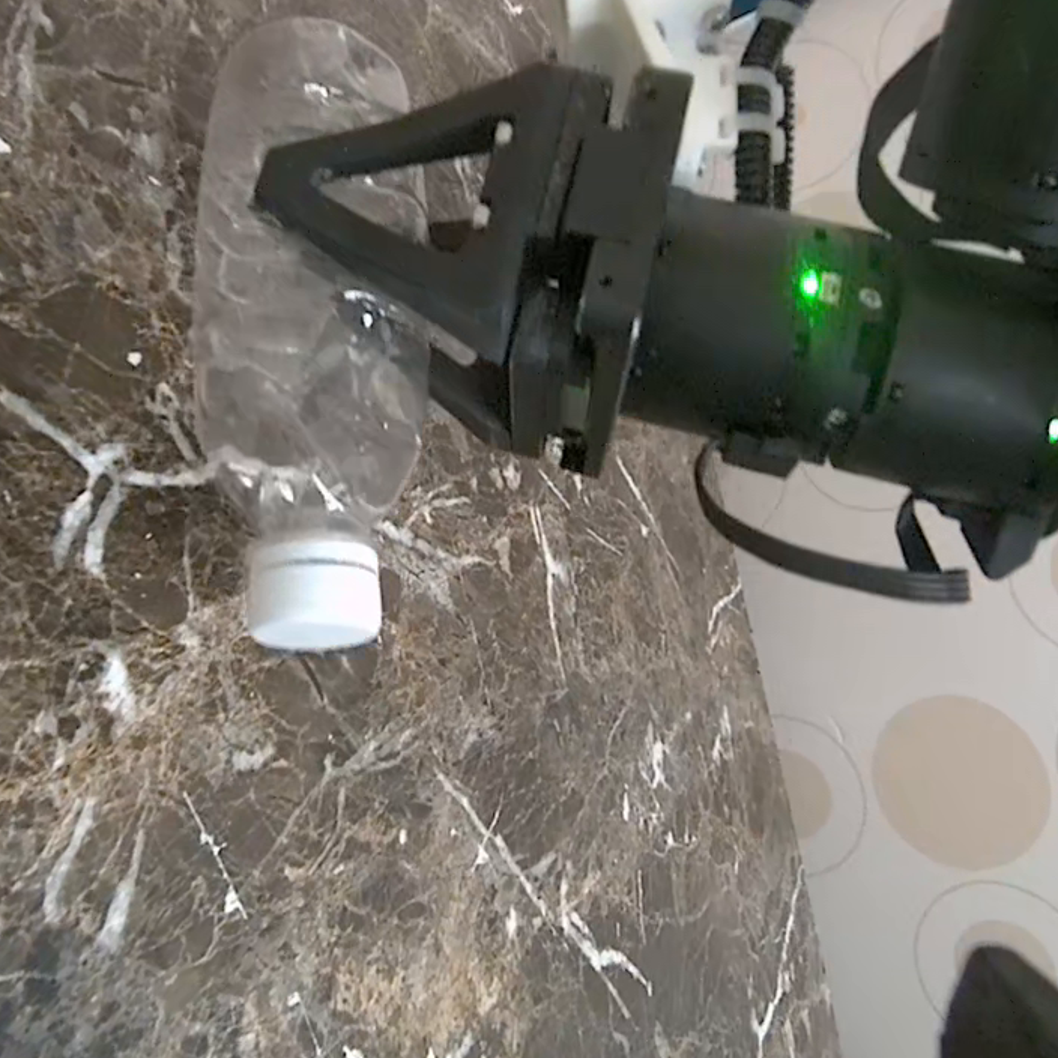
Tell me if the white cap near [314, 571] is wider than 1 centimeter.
Yes.
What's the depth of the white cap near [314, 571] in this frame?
25.6 centimeters.
